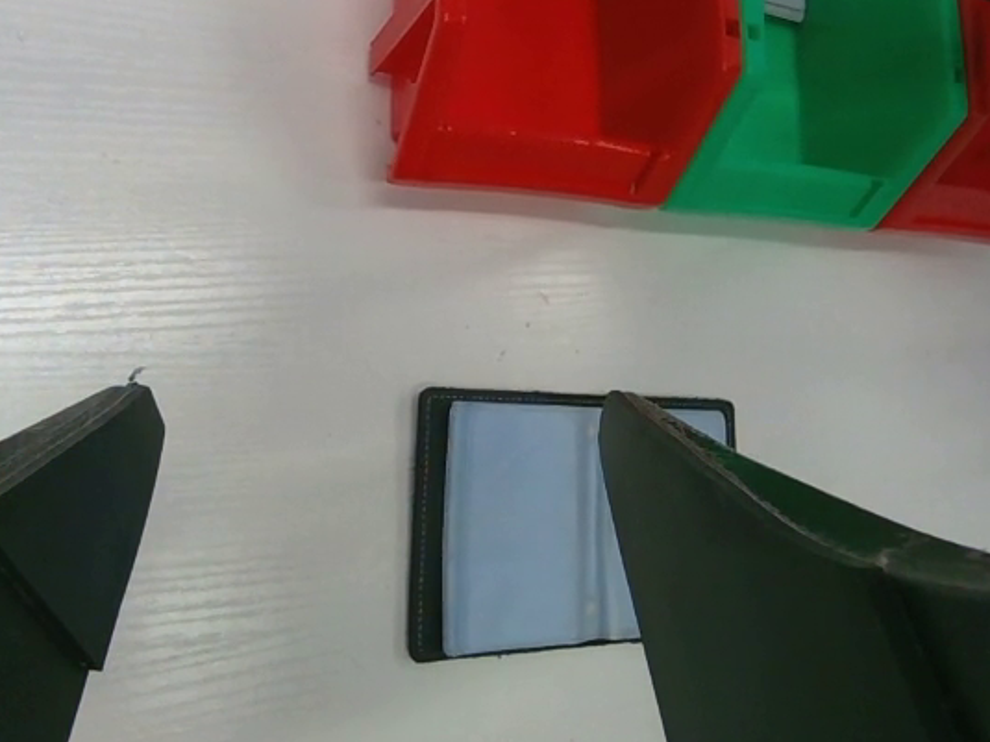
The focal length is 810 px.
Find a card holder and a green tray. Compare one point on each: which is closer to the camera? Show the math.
Card holder: pixel (519, 587), depth ~ 32.2 cm
Green tray: pixel (844, 110), depth ~ 38.3 cm
Compare the depths: 32.2 < 38.3
Closer: card holder
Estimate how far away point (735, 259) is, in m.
0.38
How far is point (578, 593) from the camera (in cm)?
33.0
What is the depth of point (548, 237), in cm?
34.9
